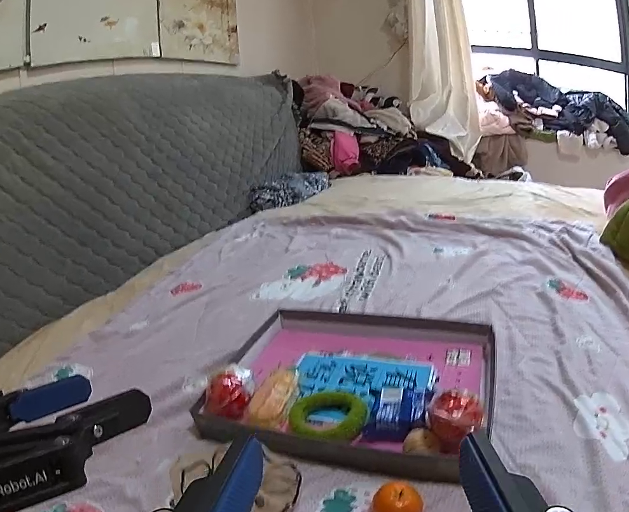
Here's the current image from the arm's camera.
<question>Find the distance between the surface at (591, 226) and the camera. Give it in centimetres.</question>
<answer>Approx. 86.3 cm.</answer>
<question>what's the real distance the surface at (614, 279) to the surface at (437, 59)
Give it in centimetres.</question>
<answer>Approx. 220.9 cm.</answer>
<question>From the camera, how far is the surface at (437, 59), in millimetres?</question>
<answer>Approx. 2257 mm.</answer>
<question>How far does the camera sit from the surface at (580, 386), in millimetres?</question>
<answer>Approx. 338 mm.</answer>
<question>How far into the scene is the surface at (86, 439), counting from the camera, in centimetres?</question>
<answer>Approx. 13.3 cm.</answer>
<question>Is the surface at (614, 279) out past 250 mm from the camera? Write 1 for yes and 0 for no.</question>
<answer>1</answer>
